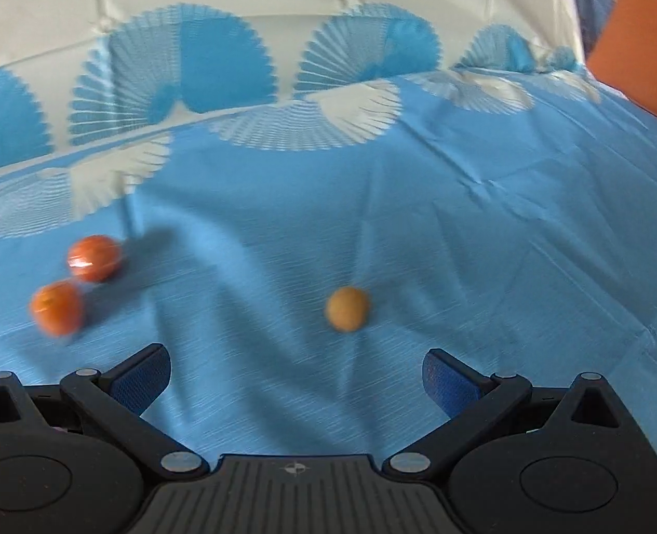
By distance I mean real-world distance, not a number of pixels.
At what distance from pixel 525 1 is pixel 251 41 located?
1.886 ft

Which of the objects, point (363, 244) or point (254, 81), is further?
point (254, 81)

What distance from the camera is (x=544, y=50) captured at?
2.109ft

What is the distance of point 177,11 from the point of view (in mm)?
346

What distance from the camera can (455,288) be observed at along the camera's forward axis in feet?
0.82

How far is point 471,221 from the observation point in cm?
30.3

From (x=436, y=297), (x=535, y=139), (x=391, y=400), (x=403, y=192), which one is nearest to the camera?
(x=391, y=400)

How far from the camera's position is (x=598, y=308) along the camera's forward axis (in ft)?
0.78

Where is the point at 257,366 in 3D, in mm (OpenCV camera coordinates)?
(-38, 54, 203)

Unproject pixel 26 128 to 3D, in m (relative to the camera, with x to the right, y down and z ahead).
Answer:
(-0.338, -0.157, 0.321)

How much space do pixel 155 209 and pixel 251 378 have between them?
0.18m

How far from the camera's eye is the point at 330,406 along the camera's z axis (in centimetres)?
18.8

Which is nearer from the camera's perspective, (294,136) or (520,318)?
(520,318)

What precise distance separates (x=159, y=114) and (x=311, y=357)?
0.35 m

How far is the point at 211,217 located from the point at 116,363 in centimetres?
13.6

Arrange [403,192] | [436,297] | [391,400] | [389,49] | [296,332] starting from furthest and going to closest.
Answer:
[389,49] → [403,192] → [436,297] → [296,332] → [391,400]

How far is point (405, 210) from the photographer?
1.010ft

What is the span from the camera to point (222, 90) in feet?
1.39

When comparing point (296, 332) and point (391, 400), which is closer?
point (391, 400)

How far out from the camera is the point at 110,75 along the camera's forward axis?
0.35 m

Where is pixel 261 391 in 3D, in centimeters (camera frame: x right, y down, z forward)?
(-3.4, 6.5, 19.3)

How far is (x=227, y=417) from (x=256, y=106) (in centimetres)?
38.8

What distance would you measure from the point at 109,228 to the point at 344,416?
0.774ft
